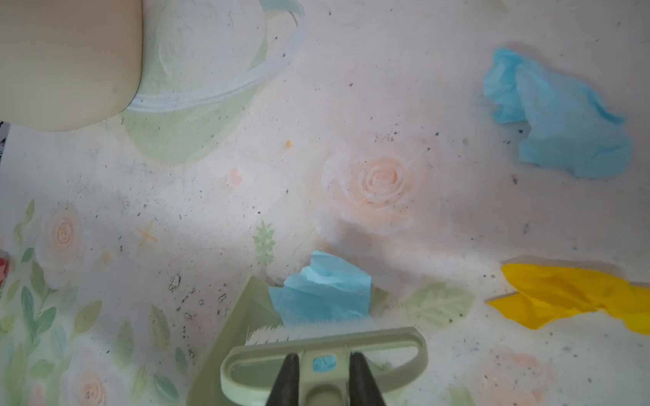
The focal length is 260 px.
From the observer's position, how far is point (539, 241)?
16.4cm

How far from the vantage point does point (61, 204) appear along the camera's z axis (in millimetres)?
321

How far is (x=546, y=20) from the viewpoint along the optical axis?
0.18 metres

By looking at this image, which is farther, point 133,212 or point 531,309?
point 133,212

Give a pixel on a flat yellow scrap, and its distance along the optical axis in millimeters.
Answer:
(583, 300), 143 millimeters

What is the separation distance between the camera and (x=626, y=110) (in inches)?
6.33

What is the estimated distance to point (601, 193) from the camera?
0.16 metres

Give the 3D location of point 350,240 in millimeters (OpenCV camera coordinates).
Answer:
(20, 28, 202)

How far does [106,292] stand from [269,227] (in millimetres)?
211

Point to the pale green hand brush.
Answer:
(386,344)

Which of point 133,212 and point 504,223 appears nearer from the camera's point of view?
point 504,223

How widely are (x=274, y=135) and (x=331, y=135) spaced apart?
53 millimetres

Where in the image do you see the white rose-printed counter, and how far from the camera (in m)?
(402, 56), 0.209 m

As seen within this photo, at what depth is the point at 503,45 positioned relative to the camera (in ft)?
0.61

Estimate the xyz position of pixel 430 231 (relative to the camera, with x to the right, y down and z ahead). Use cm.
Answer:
(7.6, 2.0, 18.5)

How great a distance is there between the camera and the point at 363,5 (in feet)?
0.74

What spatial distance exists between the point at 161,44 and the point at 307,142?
0.21m

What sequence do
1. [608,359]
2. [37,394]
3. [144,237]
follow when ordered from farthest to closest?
[37,394] > [144,237] > [608,359]

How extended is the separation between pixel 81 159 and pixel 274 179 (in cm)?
26.8

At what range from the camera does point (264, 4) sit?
25.9 cm
